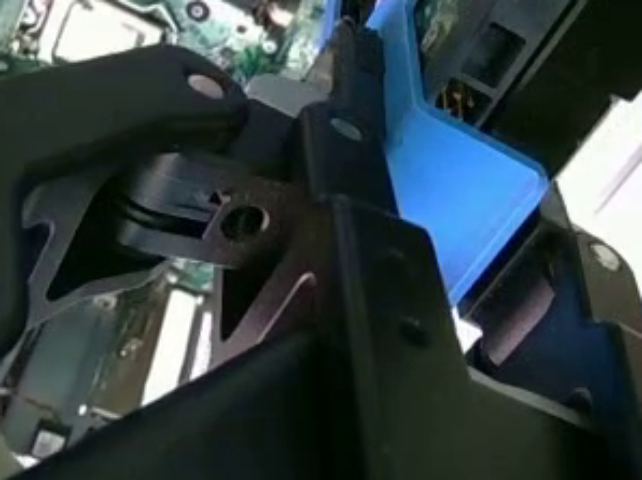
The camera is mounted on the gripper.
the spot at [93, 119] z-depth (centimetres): 9.3
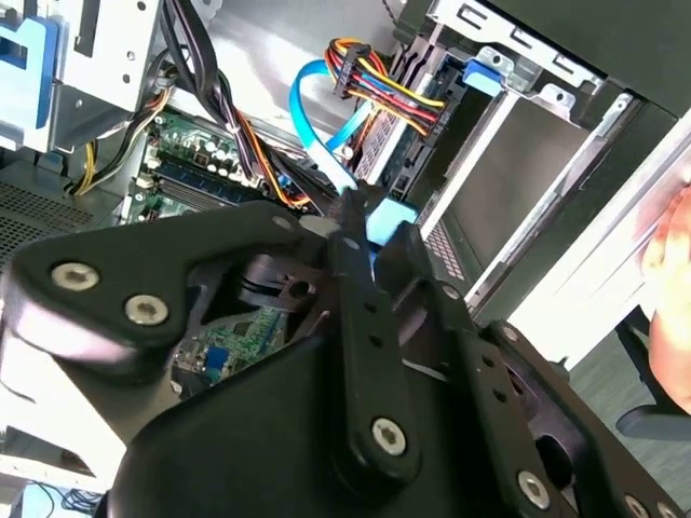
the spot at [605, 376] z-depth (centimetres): 169.7
